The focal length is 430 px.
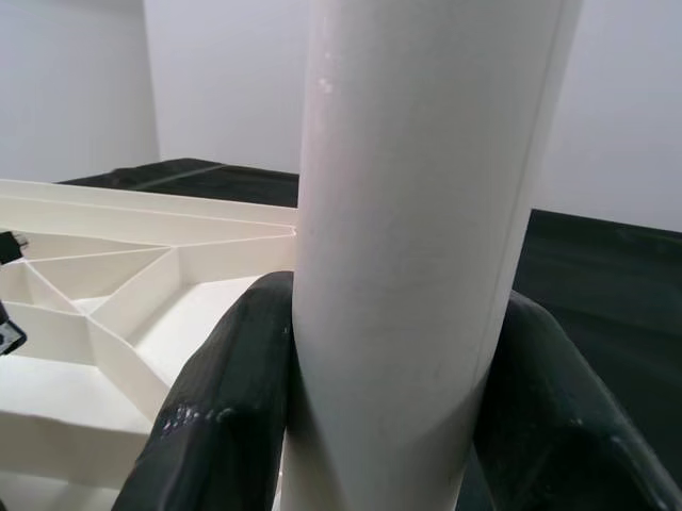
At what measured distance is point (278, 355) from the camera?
0.062 m

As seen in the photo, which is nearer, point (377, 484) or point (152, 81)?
point (377, 484)

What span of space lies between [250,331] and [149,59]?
3.042ft

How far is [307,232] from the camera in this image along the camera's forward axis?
2.52 inches

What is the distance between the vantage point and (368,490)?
6.9cm

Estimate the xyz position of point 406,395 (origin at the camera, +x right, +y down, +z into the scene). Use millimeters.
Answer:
(9, 21, 62)

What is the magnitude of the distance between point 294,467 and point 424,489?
0.023 m

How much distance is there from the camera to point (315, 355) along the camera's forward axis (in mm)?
65

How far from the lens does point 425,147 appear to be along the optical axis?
53mm

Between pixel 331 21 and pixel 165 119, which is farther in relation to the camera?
pixel 165 119

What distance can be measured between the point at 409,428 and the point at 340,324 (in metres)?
0.020

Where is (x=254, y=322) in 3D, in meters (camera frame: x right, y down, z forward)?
(-0.013, 0.011, 0.066)

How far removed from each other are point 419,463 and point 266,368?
3.0 centimetres

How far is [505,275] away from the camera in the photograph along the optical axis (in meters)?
0.062

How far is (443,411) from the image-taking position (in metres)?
0.064

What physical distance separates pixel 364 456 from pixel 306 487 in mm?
16

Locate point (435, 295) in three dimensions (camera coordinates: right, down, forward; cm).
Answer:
(1.3, 0.6, 5.7)

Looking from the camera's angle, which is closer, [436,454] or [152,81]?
[436,454]

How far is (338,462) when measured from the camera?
0.069 metres

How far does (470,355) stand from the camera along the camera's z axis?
6.2 cm
